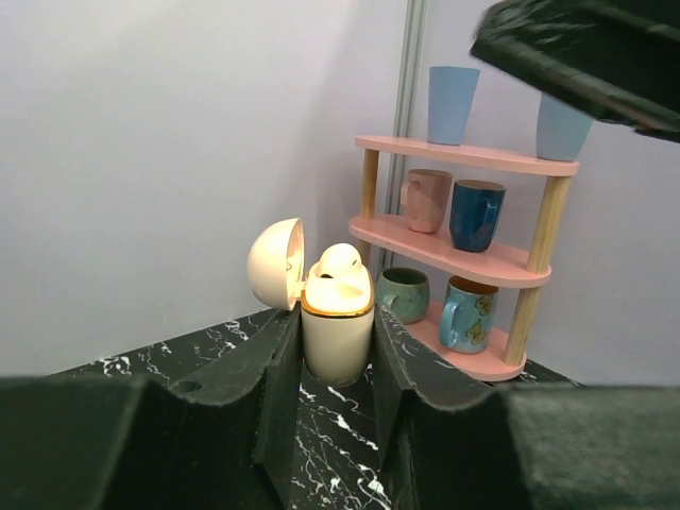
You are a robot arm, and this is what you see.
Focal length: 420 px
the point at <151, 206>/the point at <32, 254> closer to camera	The point at <32, 254>.
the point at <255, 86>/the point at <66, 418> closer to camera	The point at <66, 418>.
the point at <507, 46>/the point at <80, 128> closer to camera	The point at <507, 46>.
